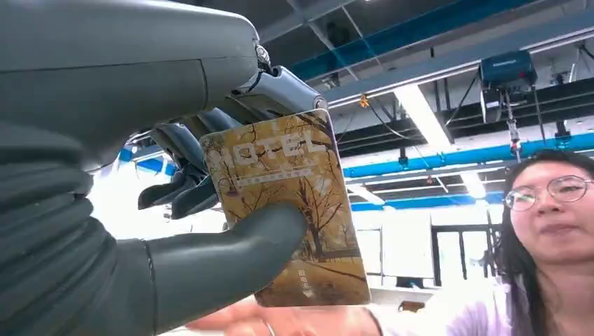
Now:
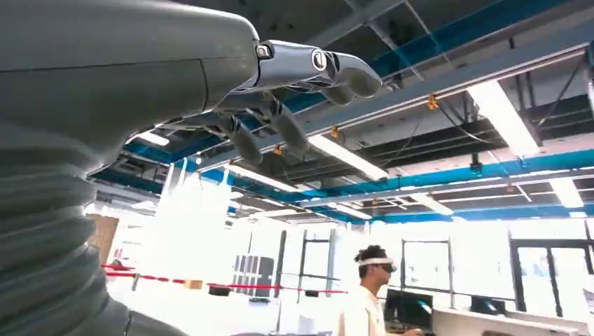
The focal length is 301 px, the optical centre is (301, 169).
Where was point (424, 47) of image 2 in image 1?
[358, 50]
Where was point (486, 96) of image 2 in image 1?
[408, 98]
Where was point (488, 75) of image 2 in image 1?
[410, 79]
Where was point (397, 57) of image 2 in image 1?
[334, 57]
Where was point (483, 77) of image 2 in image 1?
[406, 81]
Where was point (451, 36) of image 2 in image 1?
[381, 42]
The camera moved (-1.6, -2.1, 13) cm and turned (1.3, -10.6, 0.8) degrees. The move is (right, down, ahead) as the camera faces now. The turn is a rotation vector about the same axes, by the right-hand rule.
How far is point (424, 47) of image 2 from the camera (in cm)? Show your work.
In image 1: (358, 50)
Lens distortion: small
With the camera's turn undone = (358, 50) rotated by (-1.3, 10.6, -0.8) degrees = (416, 50)
Parallax in x = 416 - 424 = -8 px, too small to triangulate
Depth by eye ~ 234.5 cm
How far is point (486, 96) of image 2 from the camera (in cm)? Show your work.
In image 1: (408, 98)
Lens distortion: small
With the camera's turn undone = (408, 98) rotated by (-1.3, 10.6, -0.8) degrees = (474, 97)
Parallax in x = 474 - 486 = -12 px
Pixels from centre = 474 - 301 = 173 px
Depth = (focal length * move right - pixels from centre * move ahead) / parallax = (301 * (-1.6) - 173 * 13) / (-12) = (-481.6 - 2249) / (-12) = -2730.6 / (-12) = 227.5 cm
